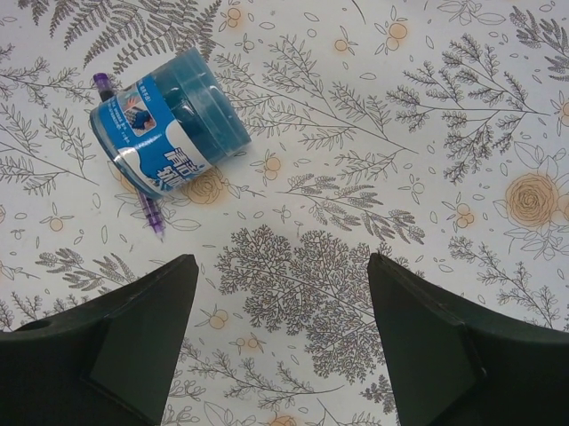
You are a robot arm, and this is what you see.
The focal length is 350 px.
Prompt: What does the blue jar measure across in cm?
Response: 6.9

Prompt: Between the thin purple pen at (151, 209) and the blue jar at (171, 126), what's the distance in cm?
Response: 7.9

